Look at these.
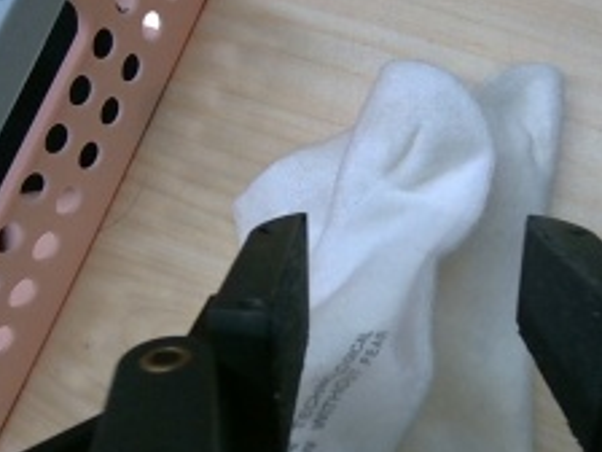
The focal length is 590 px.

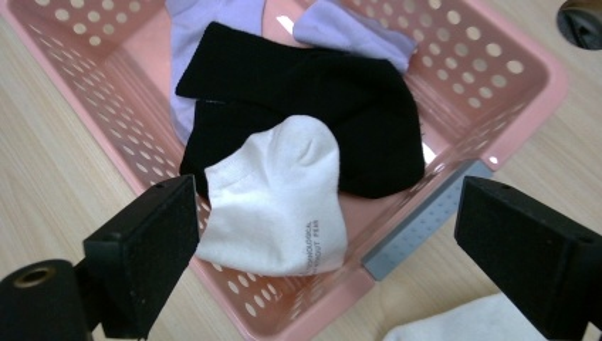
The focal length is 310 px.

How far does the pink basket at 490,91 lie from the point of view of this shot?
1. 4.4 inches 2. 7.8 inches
2. 7.8 inches
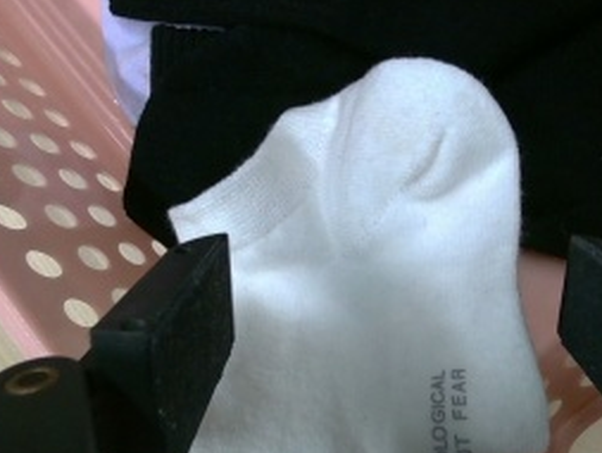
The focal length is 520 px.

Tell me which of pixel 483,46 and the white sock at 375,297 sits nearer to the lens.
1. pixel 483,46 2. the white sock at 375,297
2. the white sock at 375,297
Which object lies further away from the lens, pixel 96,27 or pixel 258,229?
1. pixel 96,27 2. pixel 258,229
1. pixel 96,27
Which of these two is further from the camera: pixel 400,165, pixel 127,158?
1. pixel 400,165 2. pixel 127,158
2. pixel 127,158
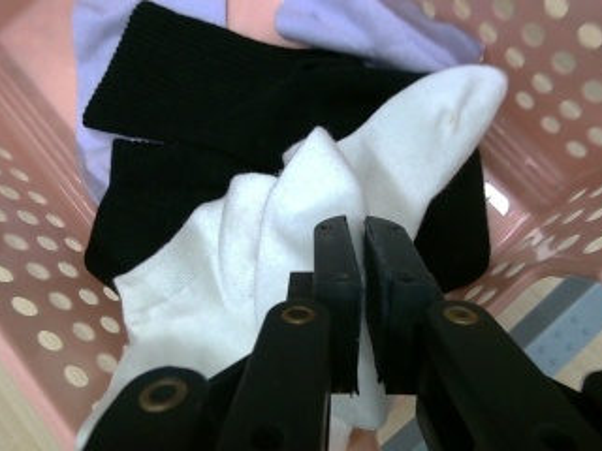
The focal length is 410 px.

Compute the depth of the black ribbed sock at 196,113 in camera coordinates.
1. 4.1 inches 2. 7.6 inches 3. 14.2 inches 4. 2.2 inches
2. 7.6 inches
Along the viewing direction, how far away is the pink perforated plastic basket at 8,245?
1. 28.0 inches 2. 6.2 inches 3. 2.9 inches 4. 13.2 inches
2. 6.2 inches
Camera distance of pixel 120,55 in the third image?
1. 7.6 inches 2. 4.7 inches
1. 7.6 inches
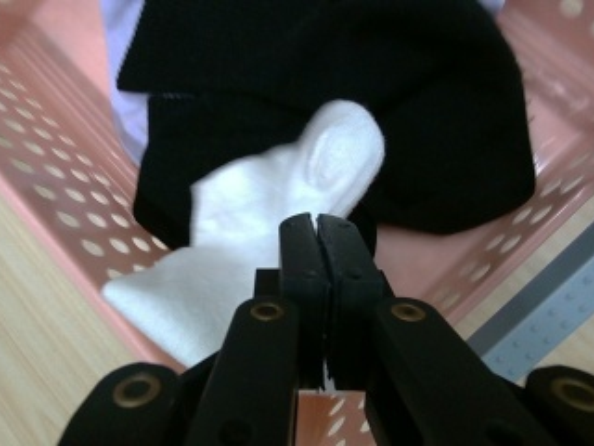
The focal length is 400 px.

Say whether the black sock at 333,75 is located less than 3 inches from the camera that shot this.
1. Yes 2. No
2. No
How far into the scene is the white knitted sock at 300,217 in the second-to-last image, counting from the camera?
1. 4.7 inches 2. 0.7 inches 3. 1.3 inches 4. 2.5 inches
1. 4.7 inches
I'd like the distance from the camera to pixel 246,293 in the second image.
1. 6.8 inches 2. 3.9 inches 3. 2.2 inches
1. 6.8 inches
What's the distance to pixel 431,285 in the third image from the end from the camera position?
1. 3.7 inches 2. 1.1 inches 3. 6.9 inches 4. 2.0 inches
1. 3.7 inches
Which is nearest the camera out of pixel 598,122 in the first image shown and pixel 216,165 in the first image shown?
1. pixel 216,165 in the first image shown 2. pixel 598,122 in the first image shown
2. pixel 598,122 in the first image shown
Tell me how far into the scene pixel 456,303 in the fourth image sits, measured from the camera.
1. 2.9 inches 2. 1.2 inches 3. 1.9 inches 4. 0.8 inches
1. 2.9 inches
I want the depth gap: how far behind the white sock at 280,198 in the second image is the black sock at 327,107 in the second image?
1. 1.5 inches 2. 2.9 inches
1. 1.5 inches
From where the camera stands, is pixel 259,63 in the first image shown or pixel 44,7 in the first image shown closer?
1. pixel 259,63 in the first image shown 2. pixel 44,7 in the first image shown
2. pixel 44,7 in the first image shown
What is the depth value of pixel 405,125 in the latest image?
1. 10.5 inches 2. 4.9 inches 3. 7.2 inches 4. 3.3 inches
3. 7.2 inches
